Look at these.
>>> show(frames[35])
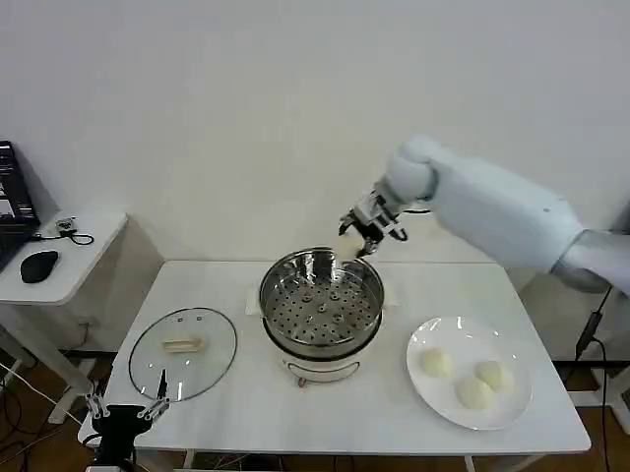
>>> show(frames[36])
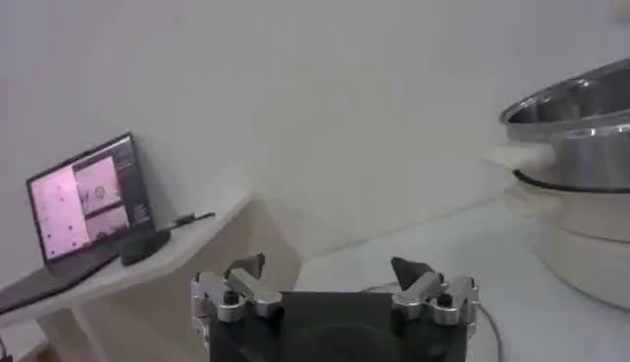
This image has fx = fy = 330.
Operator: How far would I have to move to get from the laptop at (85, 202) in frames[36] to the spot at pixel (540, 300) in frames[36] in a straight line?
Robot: Roughly 37.6 inches in a straight line.
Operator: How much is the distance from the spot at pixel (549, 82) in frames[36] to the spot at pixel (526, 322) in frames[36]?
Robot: Just about 19.7 inches.
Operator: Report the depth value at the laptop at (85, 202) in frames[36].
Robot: That's 31.9 inches.
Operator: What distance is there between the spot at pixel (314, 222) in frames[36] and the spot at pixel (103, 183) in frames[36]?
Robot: That's roughly 20.9 inches.
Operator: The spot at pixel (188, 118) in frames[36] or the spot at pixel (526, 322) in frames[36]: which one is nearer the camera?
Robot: The spot at pixel (526, 322) in frames[36] is closest.
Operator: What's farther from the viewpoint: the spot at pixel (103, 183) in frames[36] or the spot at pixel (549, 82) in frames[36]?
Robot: That would be the spot at pixel (103, 183) in frames[36].
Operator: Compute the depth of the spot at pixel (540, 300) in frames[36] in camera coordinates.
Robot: Approximately 15.8 inches.
